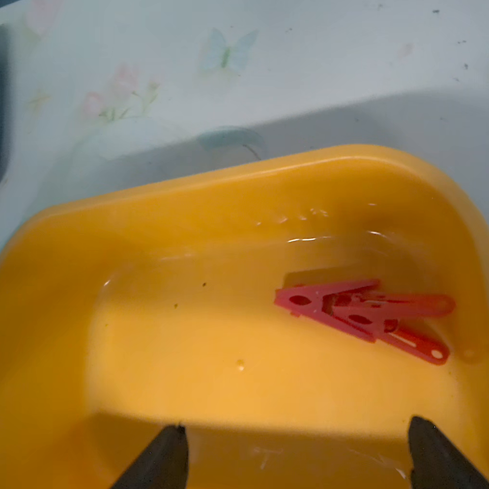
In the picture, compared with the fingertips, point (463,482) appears lower.
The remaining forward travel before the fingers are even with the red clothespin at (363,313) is 6.9cm.
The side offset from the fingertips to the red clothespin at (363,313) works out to 3.6cm to the right.
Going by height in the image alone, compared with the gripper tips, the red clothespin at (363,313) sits higher.
